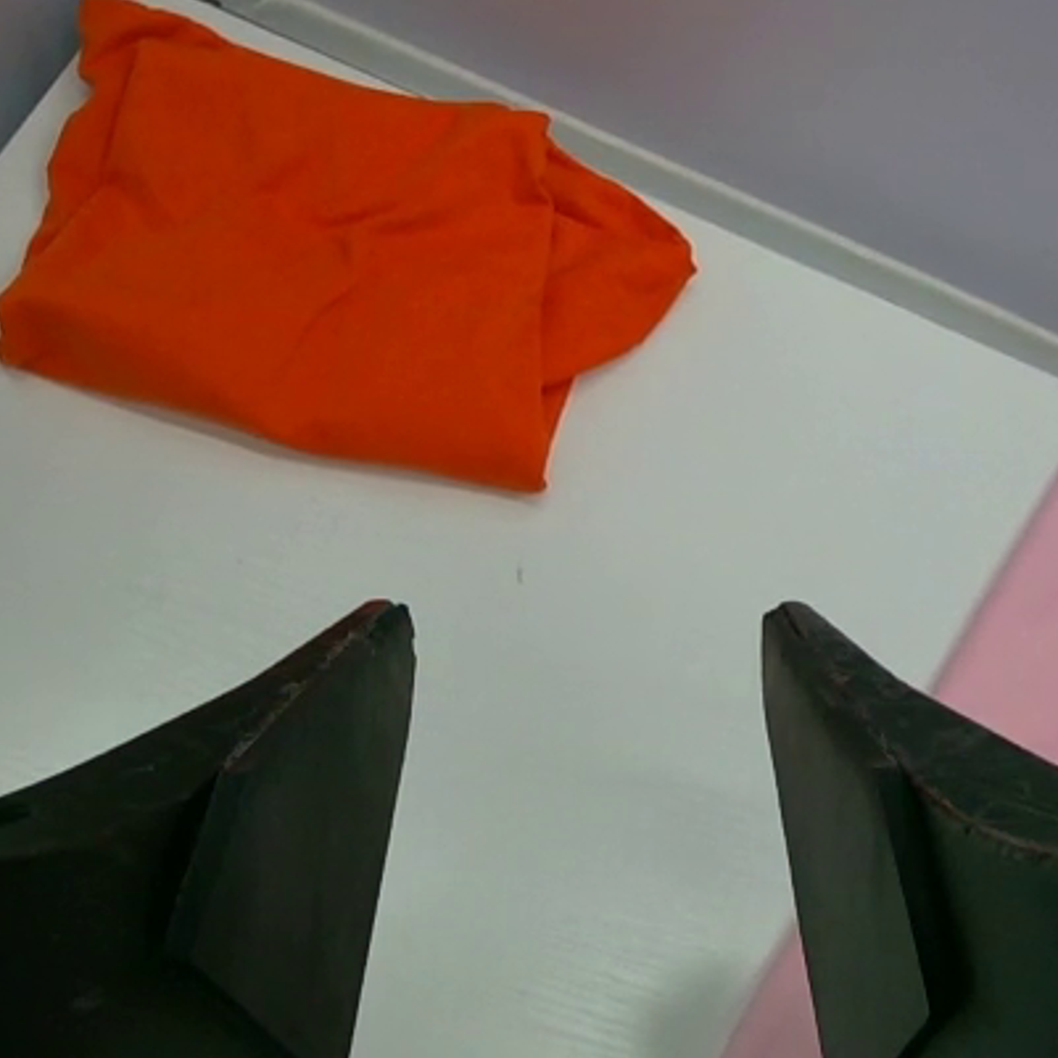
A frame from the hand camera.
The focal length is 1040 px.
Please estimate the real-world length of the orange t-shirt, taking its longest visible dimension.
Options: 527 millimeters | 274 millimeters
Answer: 274 millimeters
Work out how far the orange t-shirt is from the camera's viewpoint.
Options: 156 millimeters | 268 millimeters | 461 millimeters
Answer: 461 millimeters
